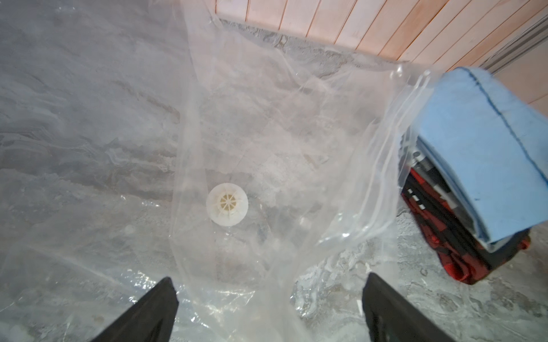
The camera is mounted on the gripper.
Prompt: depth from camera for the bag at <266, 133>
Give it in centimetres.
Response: 31.1 cm.

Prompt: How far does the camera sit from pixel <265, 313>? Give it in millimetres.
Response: About 224 mm.

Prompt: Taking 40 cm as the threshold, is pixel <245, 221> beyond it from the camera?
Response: no

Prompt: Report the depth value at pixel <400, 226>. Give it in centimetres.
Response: That's 31.7 cm.

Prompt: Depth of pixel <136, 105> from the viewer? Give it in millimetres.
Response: Depth: 271 mm.

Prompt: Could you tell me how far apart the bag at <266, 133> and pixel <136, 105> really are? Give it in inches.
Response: Straight line: 7.5 in.

